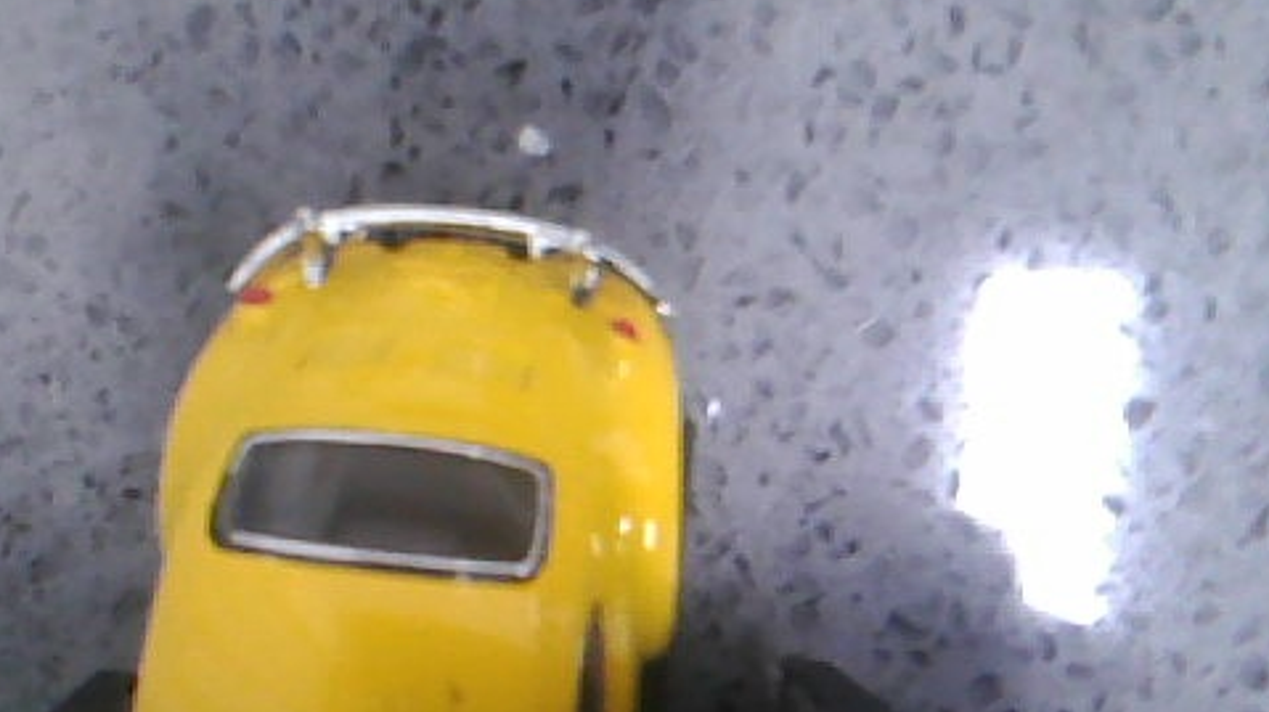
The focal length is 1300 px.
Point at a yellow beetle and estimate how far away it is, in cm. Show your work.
Location: (422, 483)
Edges: (143, 661), (636, 707)
Apparent size = sqrt((636 - 143)**2 + (707 - 661)**2) = 495 px
Real size ~ 3.6 cm
Depth = focal length * real size / apparent size = 1300 * 3.6 / 495 = 9.5 cm
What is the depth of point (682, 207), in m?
0.117
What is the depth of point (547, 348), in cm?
9.8
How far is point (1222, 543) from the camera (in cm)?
11.2
